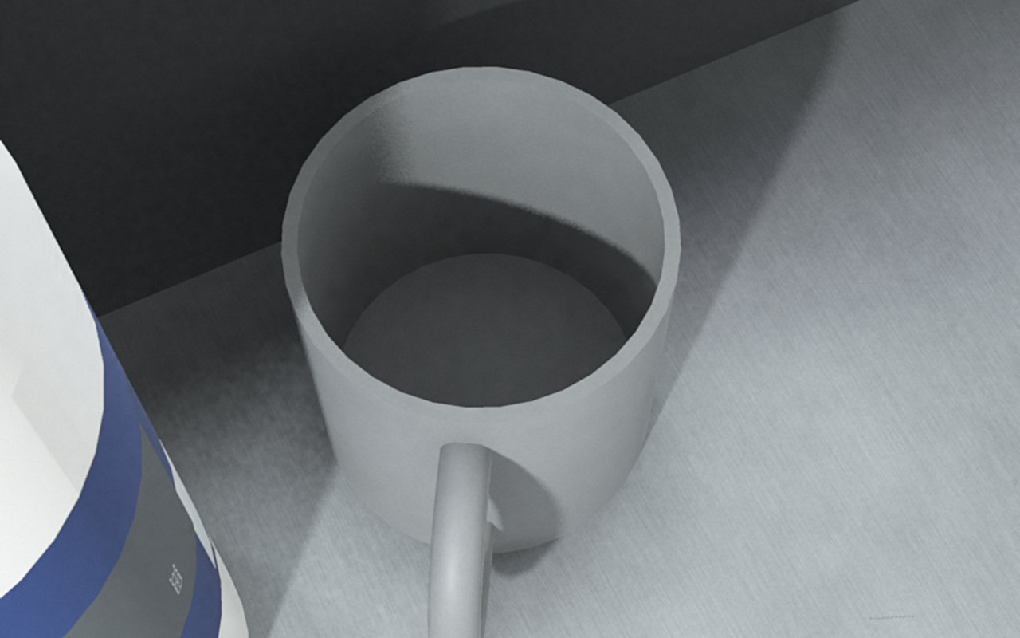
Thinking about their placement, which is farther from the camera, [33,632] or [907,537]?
[907,537]

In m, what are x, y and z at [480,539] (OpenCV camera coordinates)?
(-0.005, 0.040, 0.321)

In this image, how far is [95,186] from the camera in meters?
0.367

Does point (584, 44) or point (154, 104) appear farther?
point (584, 44)

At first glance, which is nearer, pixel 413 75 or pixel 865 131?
pixel 413 75

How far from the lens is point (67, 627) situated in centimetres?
25.8

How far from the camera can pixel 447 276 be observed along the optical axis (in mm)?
415

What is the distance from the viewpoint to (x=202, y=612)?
0.325 metres

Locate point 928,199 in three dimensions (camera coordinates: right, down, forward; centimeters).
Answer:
(10.3, -2.9, 42.8)

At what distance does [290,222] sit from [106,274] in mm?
83

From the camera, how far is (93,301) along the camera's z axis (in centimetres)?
40.8

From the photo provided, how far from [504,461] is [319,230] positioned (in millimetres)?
62

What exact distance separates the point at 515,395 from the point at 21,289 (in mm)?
204

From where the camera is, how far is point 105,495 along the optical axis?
0.251 meters

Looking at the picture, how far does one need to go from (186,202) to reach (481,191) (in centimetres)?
6.6

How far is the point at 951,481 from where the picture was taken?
39.8 cm

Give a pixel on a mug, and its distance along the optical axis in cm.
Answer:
(482, 305), 41.2 cm

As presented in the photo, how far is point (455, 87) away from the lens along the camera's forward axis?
35.0 cm
